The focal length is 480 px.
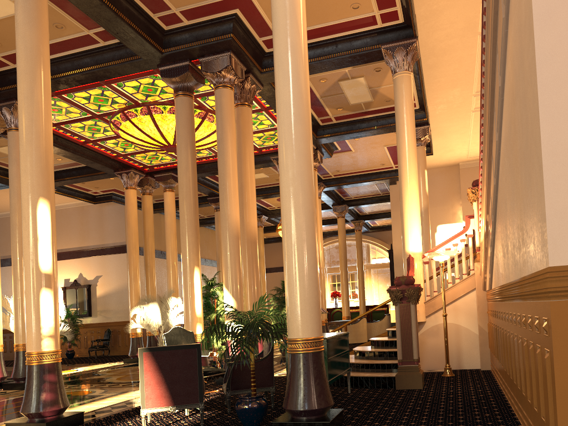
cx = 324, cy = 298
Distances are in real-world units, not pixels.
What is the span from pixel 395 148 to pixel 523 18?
12485 millimetres

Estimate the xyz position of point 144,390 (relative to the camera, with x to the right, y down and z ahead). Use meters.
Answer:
(-1.85, 0.96, 5.05)

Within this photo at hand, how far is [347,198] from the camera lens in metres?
21.7

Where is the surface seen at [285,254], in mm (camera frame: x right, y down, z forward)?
(-362, -440, 4755)

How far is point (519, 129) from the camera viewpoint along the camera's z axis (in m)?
3.67

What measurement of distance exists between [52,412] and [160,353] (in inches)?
62.7

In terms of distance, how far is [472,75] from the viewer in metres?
10.9

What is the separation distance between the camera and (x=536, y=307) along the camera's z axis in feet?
10.9

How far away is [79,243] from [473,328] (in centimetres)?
1705

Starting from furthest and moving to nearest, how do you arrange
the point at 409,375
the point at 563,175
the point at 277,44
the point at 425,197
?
the point at 425,197 → the point at 409,375 → the point at 277,44 → the point at 563,175

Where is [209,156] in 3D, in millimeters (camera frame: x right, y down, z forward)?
(-3501, -4366, 14806)

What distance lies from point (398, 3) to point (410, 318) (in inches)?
207

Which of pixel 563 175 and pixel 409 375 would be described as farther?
pixel 409 375

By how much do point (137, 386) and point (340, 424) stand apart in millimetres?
5489

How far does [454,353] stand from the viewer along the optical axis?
8525 millimetres

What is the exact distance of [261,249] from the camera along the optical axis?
74.2 ft

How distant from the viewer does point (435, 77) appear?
11.0 m

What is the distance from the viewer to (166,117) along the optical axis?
11161 millimetres

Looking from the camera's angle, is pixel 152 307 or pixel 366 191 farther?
pixel 366 191

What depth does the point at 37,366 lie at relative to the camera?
550cm

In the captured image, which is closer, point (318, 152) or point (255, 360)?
point (255, 360)

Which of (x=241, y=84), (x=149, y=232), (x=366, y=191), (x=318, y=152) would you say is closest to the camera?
(x=241, y=84)

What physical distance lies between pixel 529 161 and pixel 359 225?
22.3 meters
